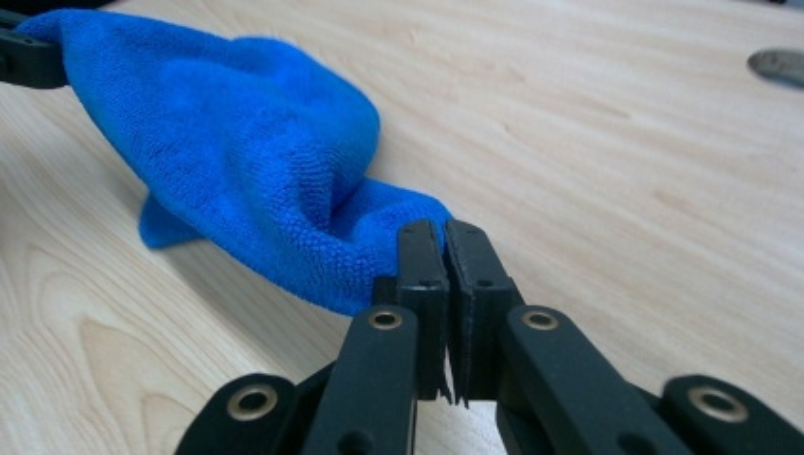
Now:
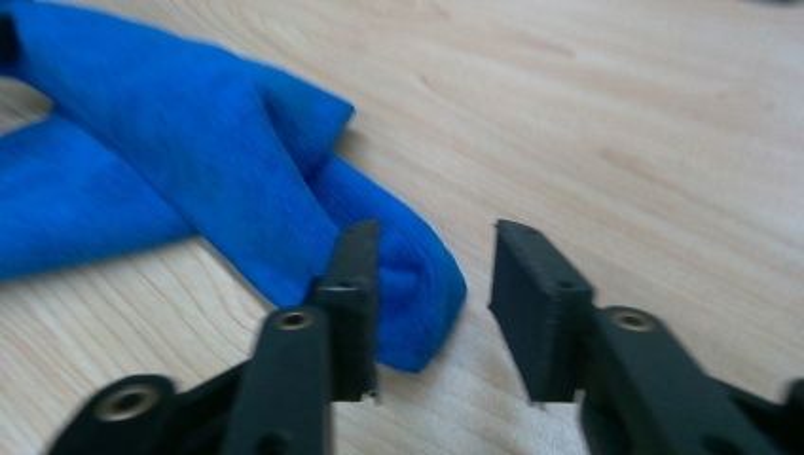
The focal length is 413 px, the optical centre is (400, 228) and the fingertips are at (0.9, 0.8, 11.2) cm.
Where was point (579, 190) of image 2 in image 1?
[637, 221]
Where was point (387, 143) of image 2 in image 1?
[479, 173]
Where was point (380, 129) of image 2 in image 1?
[471, 163]
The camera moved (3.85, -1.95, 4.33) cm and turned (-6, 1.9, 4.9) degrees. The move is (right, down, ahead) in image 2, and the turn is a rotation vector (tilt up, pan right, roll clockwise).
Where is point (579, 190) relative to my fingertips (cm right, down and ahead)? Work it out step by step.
Match in image 1: (637, 221)
Lens distortion: small
Corrected for the turn = (637, 221) rotated by (6, -1.9, -4.9) degrees = (618, 159)
Disparity in x = 618 - 579 = 39 px
Pixels from centre = 618 - 400 = 218 px
Depth = (focal length * move right - pixels from centre * move ahead) / disparity = (413 * 3.85 - 218 * 4.33) / 39 = (1590.05 - 943.94) / 39 = 646.11 / 39 = 16.6 cm
Right of the camera = (x - centre x) * depth / focal length = (579 - 400) * 16.6 / 413 = 7.2 cm
Down from the camera = (y - centre y) * depth / focal length = (190 - 228) * 16.6 / 413 = -1.5 cm
From the fingertips = (right, down, depth) - fingertips = (7.2, -1.5, 16.6) - (0.9, 0.8, 11.2) = (6.3, -2.3, 5.4) cm
If I closed now, would that point be between the fingertips? no
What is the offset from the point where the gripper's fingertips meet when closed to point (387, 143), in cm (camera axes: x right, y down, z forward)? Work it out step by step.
Match in image 1: (479, 173)
Lens distortion: small
Corrected for the turn = (479, 173) rotated by (6, -1.9, -4.9) degrees = (459, 123)
Disparity in x = 459 - 387 = 72 px
Pixels from centre = 459 - 400 = 59 px
Depth = (focal length * move right - pixels from centre * move ahead) / disparity = (413 * 3.85 - 59 * 4.33) / 72 = (1590.05 - 255.47) / 72 = 1334.58 / 72 = 18.5 cm
Right of the camera = (x - centre x) * depth / focal length = (387 - 400) * 18.5 / 413 = -0.6 cm
Down from the camera = (y - centre y) * depth / focal length = (143 - 228) * 18.5 / 413 = -3.8 cm
From the fingertips = (right, down, depth) - fingertips = (-0.6, -3.8, 18.5) - (0.9, 0.8, 11.2) = (-1.5, -4.6, 7.3) cm
If I closed now, would that point be between the fingertips? no
